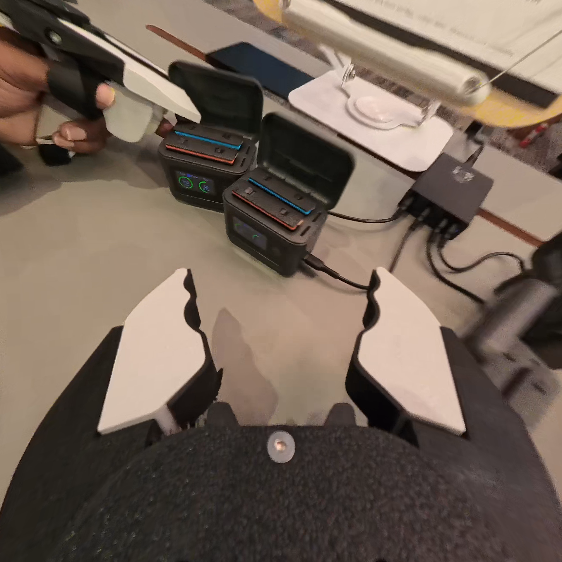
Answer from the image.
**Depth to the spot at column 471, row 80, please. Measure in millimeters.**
approximately 192 mm

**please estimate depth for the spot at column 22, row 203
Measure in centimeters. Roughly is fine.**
approximately 21 cm

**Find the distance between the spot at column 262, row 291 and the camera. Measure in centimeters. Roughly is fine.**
approximately 20 cm

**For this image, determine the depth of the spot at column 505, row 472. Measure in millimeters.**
approximately 49 mm

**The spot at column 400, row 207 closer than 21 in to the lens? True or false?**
true

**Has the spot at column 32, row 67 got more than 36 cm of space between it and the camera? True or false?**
false

